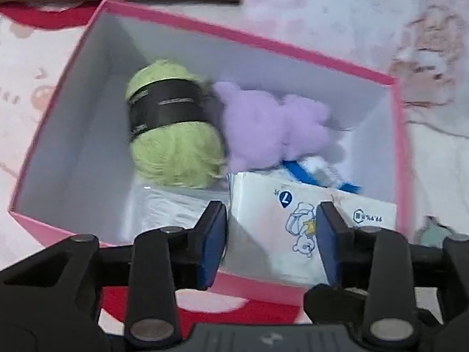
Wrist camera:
**Question:** Is the green yarn ball @ (x=174, y=126) narrow enough for a 5 cm grip?
A) No
B) Yes
**Answer:** A) No

**Question:** As the image shows it, is the purple plush @ (x=273, y=129) left or right of the green yarn ball @ (x=174, y=126)?
A) left
B) right
**Answer:** B) right

**Question:** Against the pink box @ (x=57, y=129), is the purple plush @ (x=273, y=129) positioned right or left in this shot?
A) right
B) left
**Answer:** A) right

